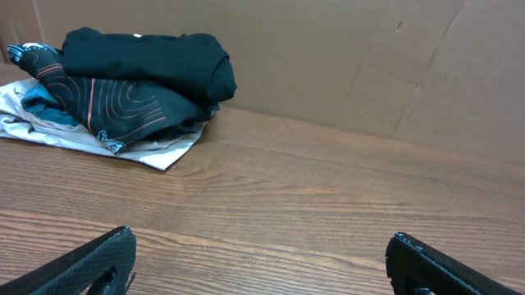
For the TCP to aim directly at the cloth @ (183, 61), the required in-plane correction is 116 mm left and 16 mm up.
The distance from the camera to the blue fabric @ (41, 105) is 347 mm.
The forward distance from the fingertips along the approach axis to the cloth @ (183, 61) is 329 mm.
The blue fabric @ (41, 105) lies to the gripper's left.
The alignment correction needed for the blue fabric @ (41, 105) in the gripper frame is 292 mm left and 30 mm down.
